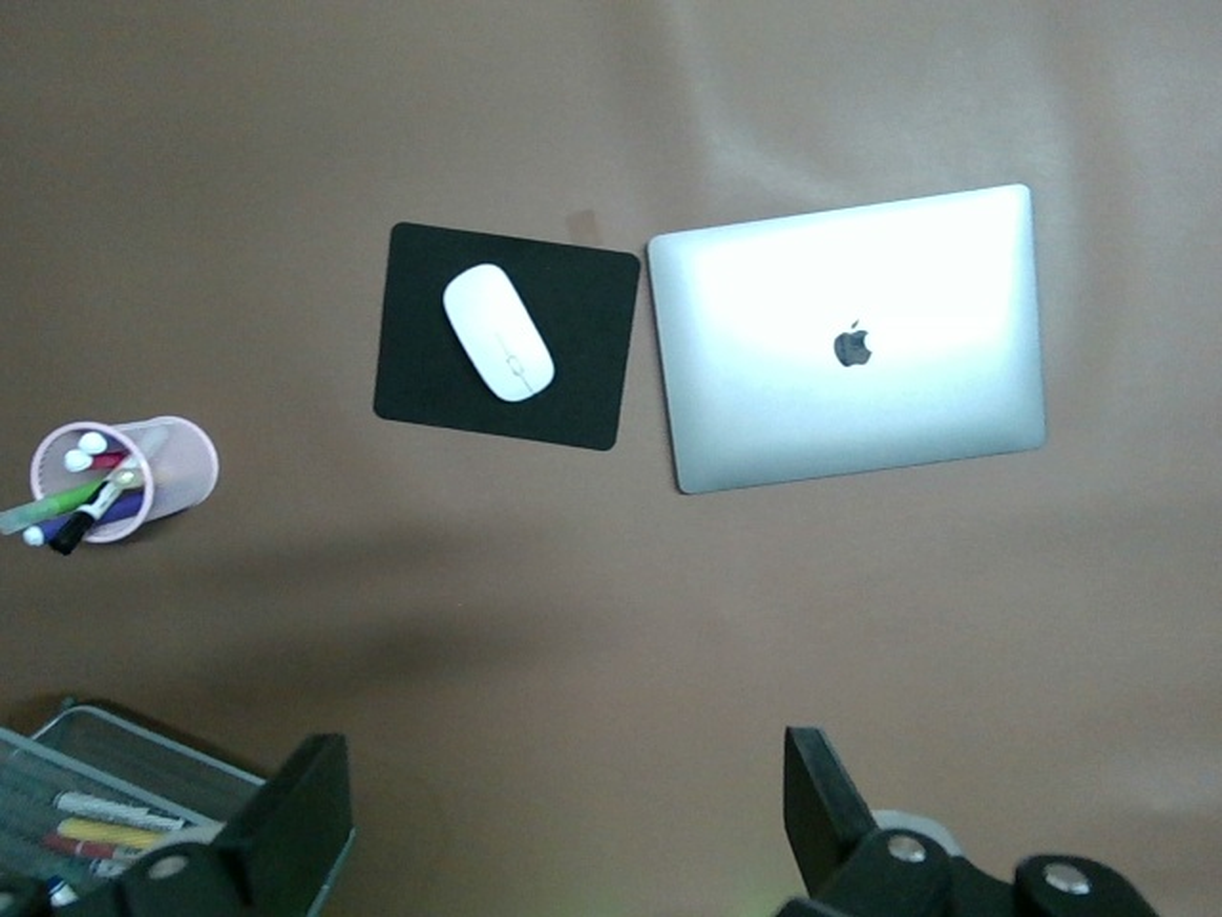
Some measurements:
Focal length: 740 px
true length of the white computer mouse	110 mm
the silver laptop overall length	301 mm
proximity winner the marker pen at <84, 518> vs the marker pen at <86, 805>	the marker pen at <84, 518>
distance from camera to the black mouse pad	604 mm
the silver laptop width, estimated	208 mm
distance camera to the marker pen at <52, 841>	624 mm
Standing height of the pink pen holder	95 mm
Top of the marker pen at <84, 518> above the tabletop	129 mm
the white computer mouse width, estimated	58 mm
